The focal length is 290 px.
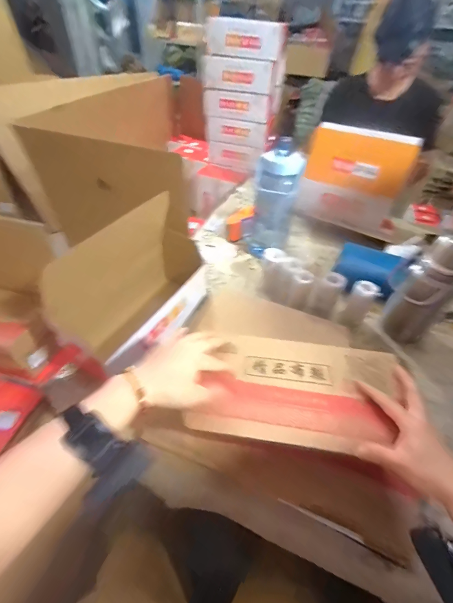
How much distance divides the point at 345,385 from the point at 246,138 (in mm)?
1406

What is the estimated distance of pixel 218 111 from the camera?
1.389m

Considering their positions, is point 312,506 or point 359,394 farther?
point 312,506

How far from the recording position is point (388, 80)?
1.077 metres

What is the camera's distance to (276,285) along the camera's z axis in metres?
0.689

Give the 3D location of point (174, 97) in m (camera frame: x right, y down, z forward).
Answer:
(-0.319, -1.256, 1.782)

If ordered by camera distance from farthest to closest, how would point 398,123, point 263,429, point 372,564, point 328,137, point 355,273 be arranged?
point 398,123 > point 328,137 > point 355,273 > point 372,564 > point 263,429

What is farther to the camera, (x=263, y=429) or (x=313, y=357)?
(x=313, y=357)

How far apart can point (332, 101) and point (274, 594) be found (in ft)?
5.386

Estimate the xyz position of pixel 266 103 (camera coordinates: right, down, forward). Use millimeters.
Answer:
(180, -896, 1316)

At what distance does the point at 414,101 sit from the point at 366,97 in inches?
7.26

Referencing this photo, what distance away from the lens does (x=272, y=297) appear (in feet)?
2.323

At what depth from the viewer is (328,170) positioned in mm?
1026

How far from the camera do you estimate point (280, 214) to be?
765 mm

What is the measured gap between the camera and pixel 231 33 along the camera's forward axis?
121.6cm

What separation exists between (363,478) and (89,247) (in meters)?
0.540

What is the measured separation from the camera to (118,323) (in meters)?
0.624

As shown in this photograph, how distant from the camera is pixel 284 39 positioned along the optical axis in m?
1.212

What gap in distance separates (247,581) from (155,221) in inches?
27.76

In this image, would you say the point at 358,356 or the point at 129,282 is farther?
the point at 129,282

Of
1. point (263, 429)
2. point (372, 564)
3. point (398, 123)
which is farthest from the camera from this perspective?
point (398, 123)

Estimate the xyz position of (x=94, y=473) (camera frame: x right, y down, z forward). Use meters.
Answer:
(-0.133, 0.174, 0.294)

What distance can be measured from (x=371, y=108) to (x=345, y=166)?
0.522 metres
